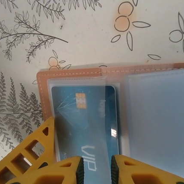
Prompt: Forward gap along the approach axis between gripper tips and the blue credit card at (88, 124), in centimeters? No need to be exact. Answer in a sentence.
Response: Ignoring sideways offset, the blue credit card at (88, 124) is ahead of the fingertips along the gripper's pointing direction by 3 centimeters.

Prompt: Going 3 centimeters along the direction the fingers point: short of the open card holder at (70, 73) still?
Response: yes

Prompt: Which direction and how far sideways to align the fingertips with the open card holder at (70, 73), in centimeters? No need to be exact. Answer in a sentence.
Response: The left-right offset of the open card holder at (70, 73) with respect to the end effector is 2 centimeters to the left.

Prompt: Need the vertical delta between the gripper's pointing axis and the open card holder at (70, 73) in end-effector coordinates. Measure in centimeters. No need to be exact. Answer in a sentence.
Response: The TCP, moving up or down in the tool frame to center on the open card holder at (70, 73), needs to go 4 centimeters up.

